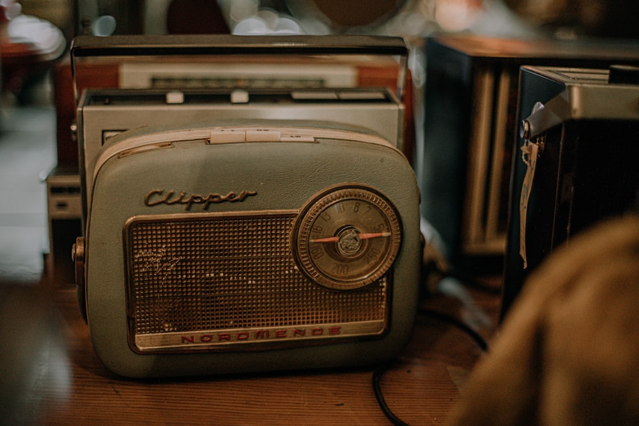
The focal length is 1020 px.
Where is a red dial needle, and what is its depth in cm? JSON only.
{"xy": [359, 235], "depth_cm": 81.3}
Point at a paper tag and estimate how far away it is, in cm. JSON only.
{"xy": [526, 193], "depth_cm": 82.4}
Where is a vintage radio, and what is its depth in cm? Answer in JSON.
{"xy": [248, 231], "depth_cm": 80.0}
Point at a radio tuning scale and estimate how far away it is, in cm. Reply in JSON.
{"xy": [346, 237], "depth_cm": 81.1}
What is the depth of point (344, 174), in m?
0.802
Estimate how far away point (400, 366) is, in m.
0.875
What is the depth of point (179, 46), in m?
0.874
